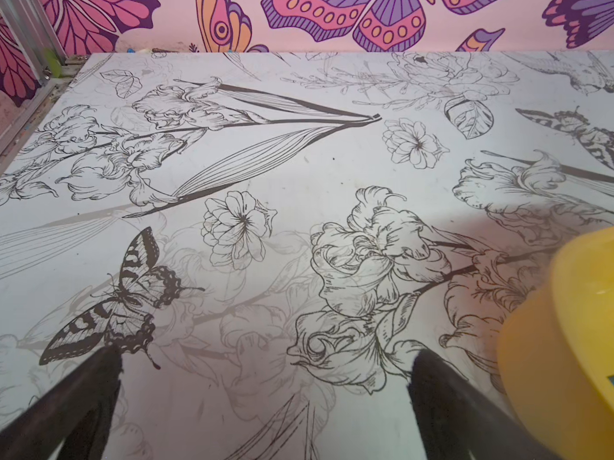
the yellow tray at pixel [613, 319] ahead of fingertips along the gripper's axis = 0.062m.
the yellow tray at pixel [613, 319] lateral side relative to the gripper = Right.
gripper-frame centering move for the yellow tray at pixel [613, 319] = Right by 0.200m; down by 0.049m.
